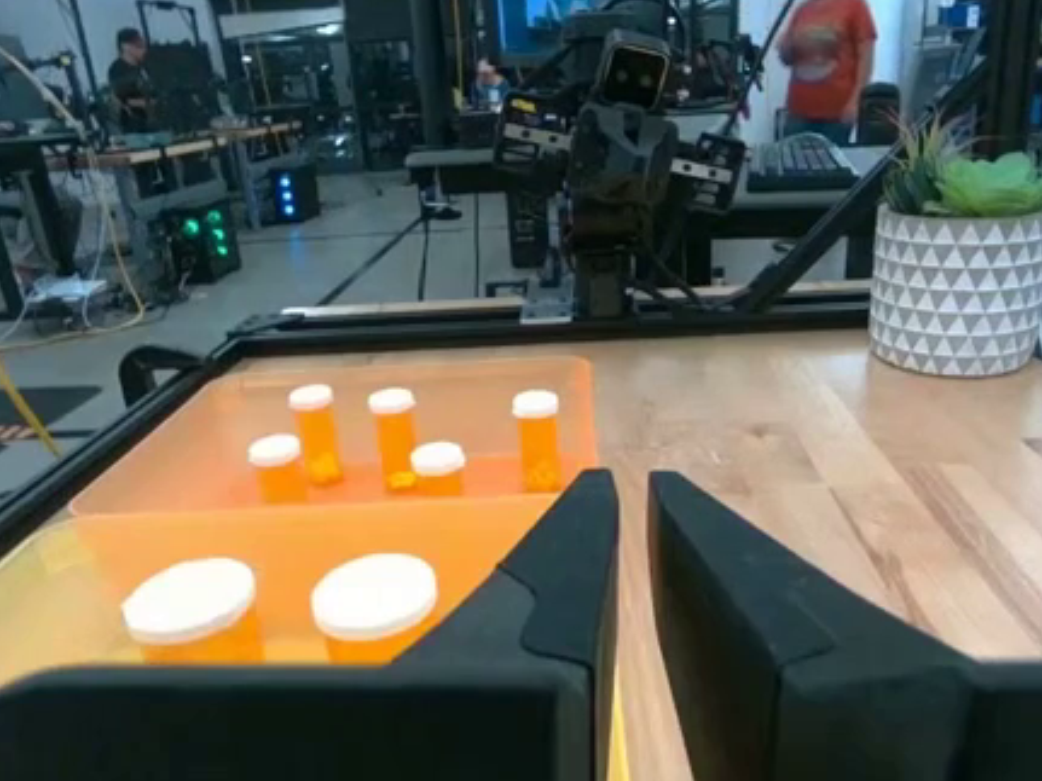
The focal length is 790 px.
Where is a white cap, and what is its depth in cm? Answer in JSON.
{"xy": [375, 596], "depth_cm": 28.1}
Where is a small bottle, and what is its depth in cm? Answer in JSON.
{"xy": [310, 400], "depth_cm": 48.9}
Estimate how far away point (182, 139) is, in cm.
446.1
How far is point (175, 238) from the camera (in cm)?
437.5
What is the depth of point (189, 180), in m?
4.729
